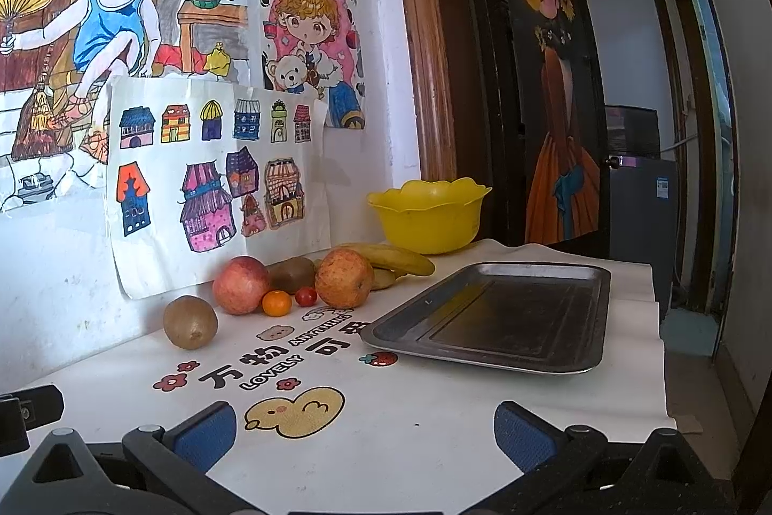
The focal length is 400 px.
Prompt: Sliding a ruler held flat across the picture from its top edge downward, which of the cherry tomato near (306, 295) or the printed yellow duck does the ruler reach first?
Response: The cherry tomato

Prompt: To guide a person at the camera from the bananas to the red apple near (242, 285), do I say go right or left?
Response: Left

Prompt: If the camera may only move in a straight line, which of the cherry tomato near (306, 295) or the printed yellow duck is the longer trip to bump?
Response: The cherry tomato

Prompt: If you read the image row by row starting at the bottom edge, which of the printed yellow duck or the red apple near (242, 285) comes up first?
Response: The printed yellow duck

Prompt: A robot ignoring depth compares the image sizes of the printed yellow duck and the cherry tomato near (306, 295). Would it overestimate or underestimate the true size of the cherry tomato near (306, 295) relative to the printed yellow duck?
Response: Underestimate

